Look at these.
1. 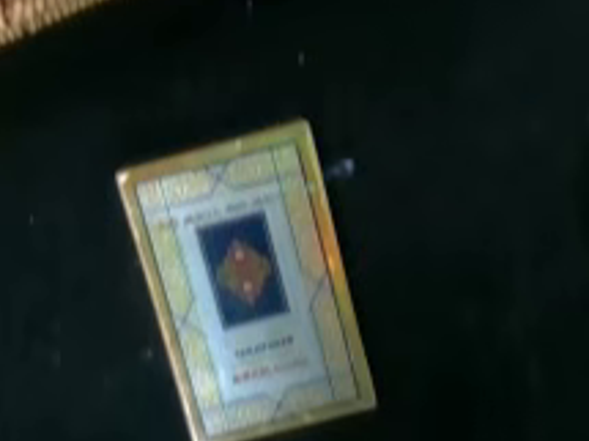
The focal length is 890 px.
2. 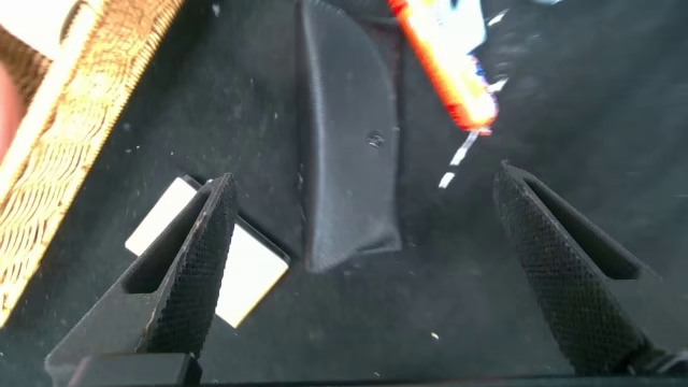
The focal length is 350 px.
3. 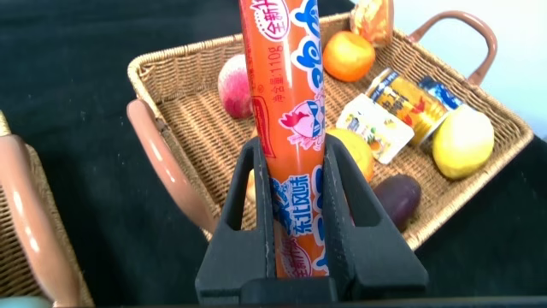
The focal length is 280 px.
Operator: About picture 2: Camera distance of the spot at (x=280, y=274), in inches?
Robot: 9.7 inches
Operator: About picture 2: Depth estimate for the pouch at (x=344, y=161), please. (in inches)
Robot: 8.4 inches
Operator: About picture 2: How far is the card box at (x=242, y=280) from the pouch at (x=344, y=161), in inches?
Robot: 4.4 inches
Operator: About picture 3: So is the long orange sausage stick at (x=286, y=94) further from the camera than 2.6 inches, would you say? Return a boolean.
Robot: True
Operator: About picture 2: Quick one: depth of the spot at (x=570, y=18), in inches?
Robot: 9.4 inches
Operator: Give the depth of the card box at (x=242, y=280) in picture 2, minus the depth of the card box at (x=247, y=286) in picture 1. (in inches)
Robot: -1.5 inches
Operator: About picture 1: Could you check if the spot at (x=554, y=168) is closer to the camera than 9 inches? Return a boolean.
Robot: False
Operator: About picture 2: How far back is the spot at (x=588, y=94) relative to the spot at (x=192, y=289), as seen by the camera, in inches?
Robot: 6.3 inches
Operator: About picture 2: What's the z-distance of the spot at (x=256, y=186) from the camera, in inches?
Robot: 9.9 inches
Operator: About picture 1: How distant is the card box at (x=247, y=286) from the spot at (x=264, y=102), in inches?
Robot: 2.3 inches
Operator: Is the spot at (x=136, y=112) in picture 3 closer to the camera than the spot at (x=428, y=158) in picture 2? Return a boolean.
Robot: True
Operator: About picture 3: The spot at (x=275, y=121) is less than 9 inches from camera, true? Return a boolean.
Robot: True
